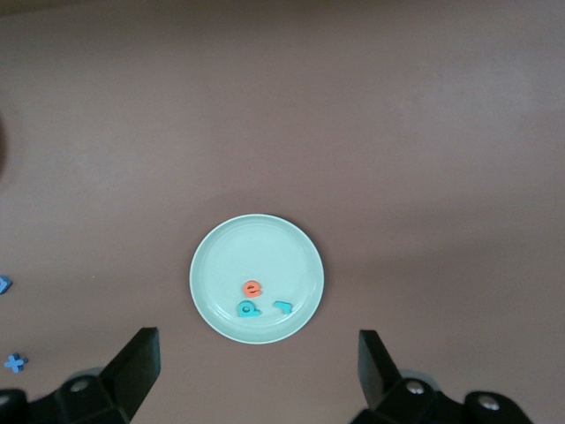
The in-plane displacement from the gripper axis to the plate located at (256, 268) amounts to 2.9 cm to the left and 6.7 cm down.
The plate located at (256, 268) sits 36.5 cm from the gripper's fingertips.
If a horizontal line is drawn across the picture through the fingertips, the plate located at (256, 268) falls above it.
